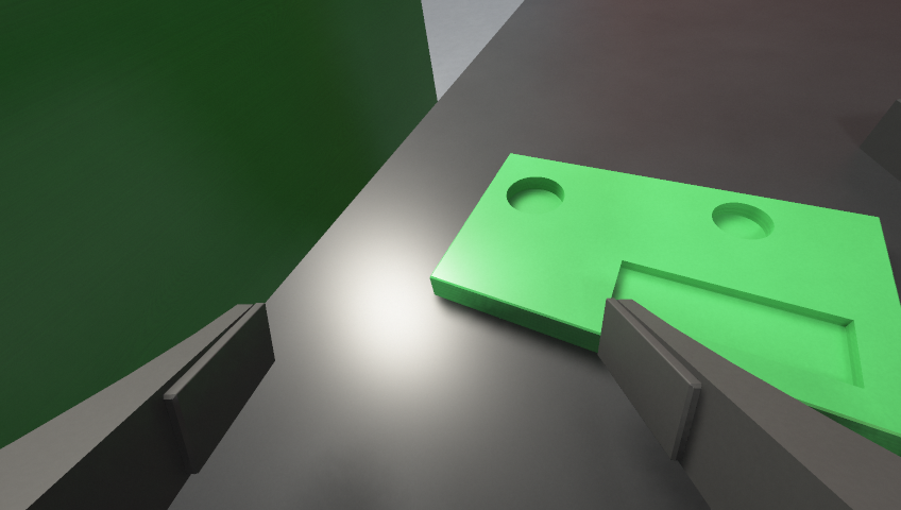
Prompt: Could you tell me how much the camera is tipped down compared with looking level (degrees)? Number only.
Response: 48

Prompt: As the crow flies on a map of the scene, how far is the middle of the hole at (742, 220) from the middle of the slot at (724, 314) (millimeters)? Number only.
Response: 40

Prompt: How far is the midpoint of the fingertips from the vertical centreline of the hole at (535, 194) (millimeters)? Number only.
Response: 75

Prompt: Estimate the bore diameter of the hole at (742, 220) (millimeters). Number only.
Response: 17

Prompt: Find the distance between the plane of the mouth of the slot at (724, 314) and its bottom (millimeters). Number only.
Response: 3

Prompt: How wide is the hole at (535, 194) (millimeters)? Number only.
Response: 22

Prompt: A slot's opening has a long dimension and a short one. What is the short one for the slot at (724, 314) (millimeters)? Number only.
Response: 20

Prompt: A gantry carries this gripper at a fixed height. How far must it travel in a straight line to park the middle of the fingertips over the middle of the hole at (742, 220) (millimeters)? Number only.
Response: 106

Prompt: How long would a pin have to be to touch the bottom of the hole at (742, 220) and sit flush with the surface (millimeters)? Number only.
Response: 5

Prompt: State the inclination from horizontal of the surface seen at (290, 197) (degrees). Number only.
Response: 90

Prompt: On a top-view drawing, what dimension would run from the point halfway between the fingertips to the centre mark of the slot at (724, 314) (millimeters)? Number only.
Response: 76

